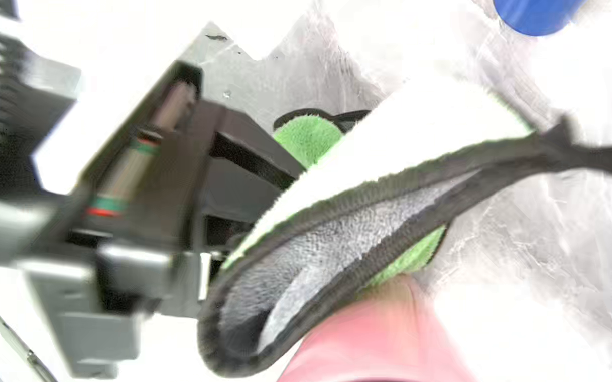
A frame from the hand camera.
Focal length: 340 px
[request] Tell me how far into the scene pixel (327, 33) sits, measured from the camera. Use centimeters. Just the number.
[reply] 25.9
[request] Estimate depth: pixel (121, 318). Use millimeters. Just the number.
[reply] 96
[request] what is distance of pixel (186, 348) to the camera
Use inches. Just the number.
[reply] 9.8
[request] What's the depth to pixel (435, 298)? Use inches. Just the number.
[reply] 8.6
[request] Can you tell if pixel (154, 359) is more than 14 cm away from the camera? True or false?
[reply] true
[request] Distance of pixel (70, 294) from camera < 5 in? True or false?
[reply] true
